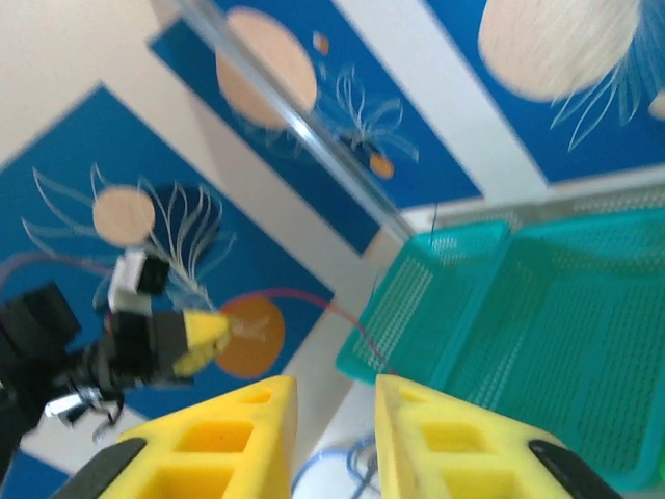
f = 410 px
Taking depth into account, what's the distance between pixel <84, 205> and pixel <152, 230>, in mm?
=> 115 millimetres
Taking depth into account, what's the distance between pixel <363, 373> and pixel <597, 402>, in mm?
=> 353 millimetres
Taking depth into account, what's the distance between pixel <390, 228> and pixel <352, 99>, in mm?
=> 346 millimetres
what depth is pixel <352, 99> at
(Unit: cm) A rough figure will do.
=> 77 centimetres
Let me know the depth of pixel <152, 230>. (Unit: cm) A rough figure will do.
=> 75 centimetres
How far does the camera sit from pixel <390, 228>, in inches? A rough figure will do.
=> 39 inches
